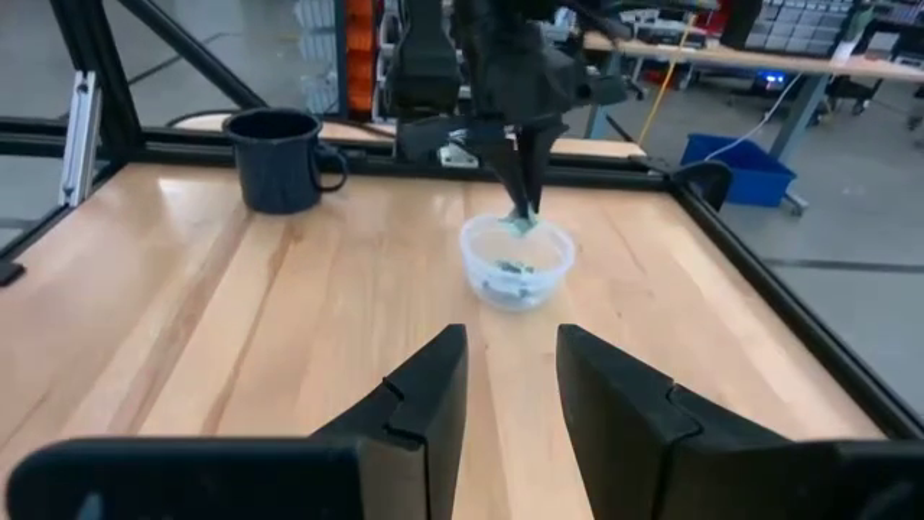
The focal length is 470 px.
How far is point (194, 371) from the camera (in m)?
0.334
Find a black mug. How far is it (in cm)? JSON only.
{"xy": [280, 146], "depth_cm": 46.9}
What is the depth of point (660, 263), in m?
0.511
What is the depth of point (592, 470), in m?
0.083
